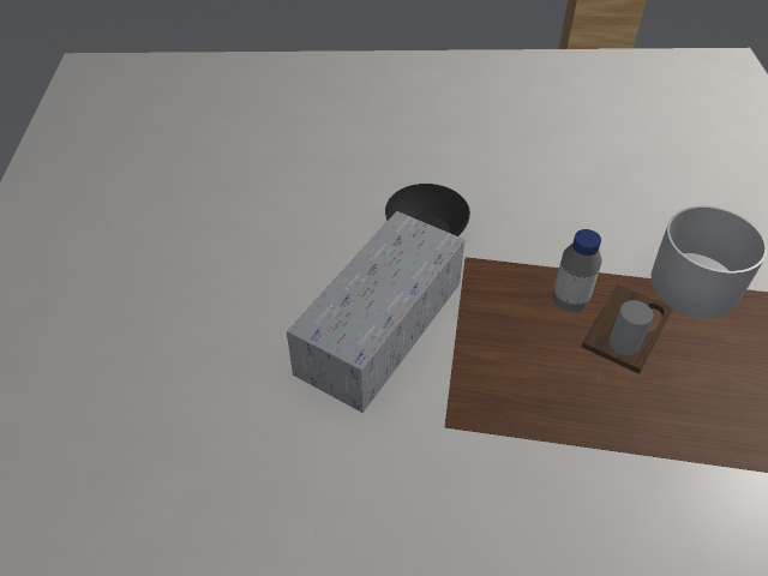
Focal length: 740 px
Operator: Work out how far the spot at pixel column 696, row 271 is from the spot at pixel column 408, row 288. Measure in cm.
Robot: 33.2cm
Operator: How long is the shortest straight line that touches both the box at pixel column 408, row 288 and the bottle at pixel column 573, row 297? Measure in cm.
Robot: 11.4cm
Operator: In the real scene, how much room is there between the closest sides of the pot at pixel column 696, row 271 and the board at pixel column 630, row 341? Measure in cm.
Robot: 0.7cm
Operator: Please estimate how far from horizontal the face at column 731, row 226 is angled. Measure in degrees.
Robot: 89°
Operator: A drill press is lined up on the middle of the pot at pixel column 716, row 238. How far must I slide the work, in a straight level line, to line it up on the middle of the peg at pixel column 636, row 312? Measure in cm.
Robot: 14.9cm
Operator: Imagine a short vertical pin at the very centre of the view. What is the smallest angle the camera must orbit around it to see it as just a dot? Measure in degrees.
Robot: 42°
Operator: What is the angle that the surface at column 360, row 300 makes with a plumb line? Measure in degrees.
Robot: 90°
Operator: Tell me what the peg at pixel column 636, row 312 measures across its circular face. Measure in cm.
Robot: 3.5cm
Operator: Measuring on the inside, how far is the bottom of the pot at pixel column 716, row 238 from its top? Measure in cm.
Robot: 7.7cm
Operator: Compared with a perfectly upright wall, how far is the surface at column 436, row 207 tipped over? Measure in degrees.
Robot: 43°
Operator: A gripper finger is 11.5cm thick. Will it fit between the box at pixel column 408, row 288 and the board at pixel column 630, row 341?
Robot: yep
